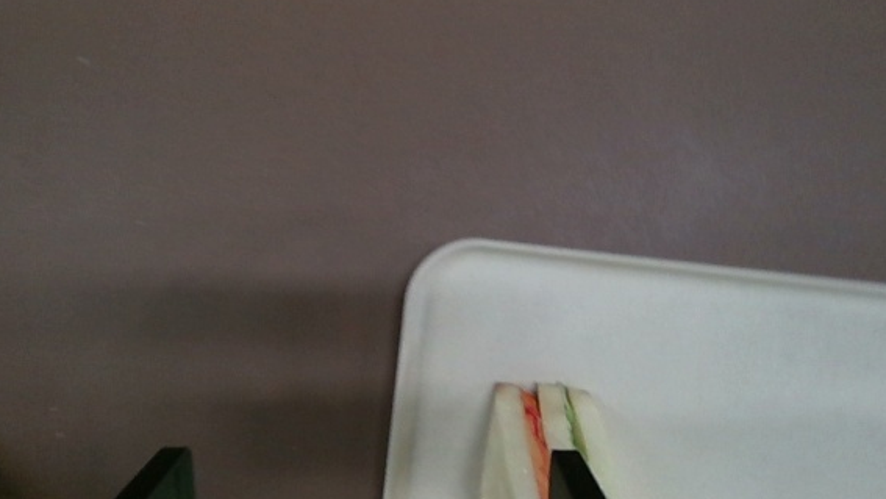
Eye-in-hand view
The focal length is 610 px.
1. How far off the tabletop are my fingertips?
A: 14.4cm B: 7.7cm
A
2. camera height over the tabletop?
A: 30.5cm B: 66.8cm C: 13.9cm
A
